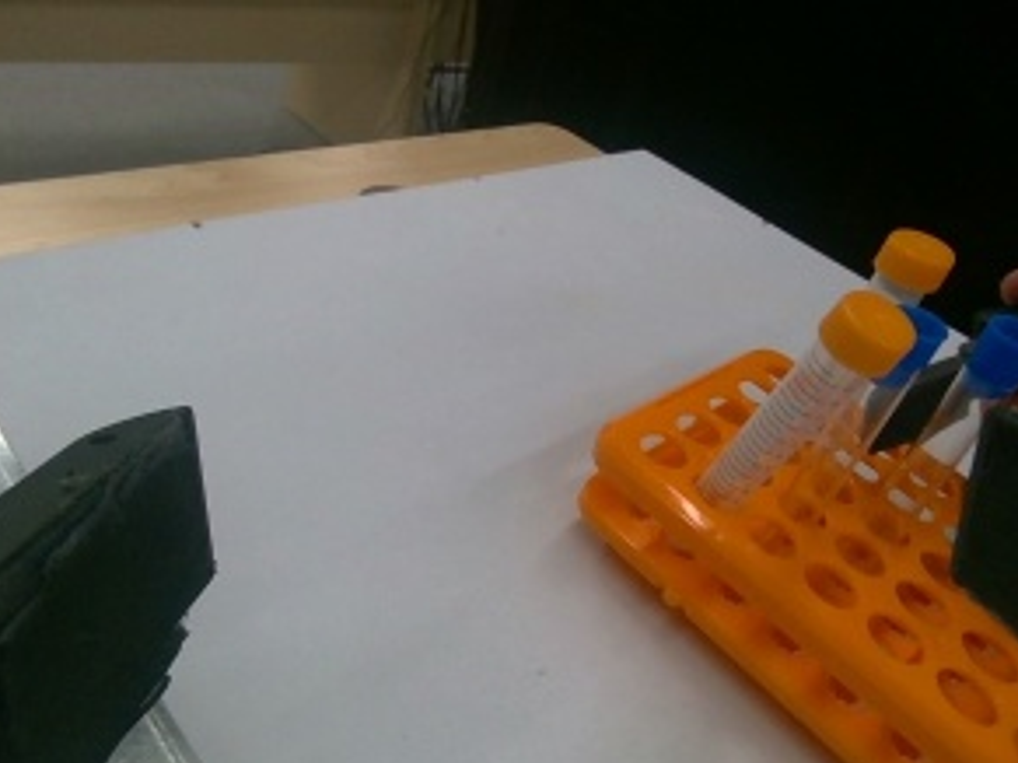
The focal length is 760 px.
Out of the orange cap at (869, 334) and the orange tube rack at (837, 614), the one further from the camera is the orange tube rack.
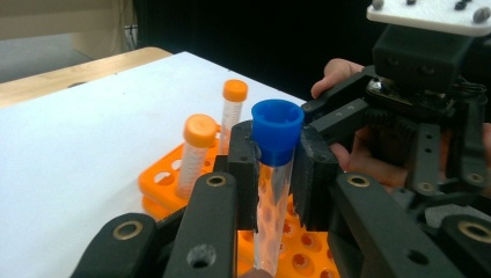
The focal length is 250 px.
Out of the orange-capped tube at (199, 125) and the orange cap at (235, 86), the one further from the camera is the orange cap.
